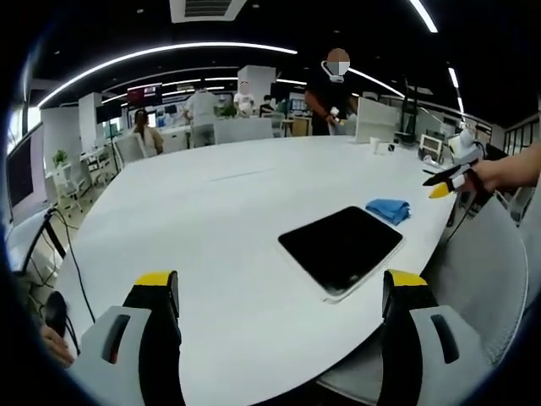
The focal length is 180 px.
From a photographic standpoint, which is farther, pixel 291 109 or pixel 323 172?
pixel 291 109

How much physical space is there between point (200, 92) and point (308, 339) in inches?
113.49

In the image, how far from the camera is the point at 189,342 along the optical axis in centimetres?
15.8

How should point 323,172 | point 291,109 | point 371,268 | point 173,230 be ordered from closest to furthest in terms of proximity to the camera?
point 371,268
point 173,230
point 323,172
point 291,109

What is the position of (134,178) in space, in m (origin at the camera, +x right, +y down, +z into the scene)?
(-0.718, -0.113, 0.687)

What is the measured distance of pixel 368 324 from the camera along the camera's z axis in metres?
0.18

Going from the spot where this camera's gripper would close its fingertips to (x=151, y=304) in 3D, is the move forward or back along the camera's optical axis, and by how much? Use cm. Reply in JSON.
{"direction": "back", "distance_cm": 6.4}

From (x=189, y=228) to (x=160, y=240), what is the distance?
0.253 feet

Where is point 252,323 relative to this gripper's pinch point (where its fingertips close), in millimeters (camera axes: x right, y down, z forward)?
(-31, 111, 71)

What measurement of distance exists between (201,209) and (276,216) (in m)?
0.20

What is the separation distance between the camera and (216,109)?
7.874ft

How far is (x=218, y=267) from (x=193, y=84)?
6033 mm

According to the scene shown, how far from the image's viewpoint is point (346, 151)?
1034 mm

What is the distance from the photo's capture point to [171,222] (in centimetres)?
38.7

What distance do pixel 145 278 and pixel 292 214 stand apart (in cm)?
36.5

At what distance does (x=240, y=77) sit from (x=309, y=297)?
591.9cm

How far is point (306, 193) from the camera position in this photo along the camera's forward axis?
0.52 metres

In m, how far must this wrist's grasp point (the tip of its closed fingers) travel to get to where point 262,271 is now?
0.17

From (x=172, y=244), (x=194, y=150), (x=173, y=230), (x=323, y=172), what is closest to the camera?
(x=172, y=244)

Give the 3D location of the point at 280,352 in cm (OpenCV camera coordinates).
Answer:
(0.3, 18.2, 15.9)

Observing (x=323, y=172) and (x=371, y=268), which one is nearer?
(x=371, y=268)

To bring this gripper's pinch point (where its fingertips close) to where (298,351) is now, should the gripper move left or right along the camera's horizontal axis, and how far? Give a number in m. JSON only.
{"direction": "right", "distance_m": 0.028}

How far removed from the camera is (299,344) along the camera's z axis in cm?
16.8

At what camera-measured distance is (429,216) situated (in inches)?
15.52

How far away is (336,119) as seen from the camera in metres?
1.59

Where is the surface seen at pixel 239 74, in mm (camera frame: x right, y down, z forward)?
(-1174, -3925, 4475)

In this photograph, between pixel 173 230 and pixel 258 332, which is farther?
pixel 173 230
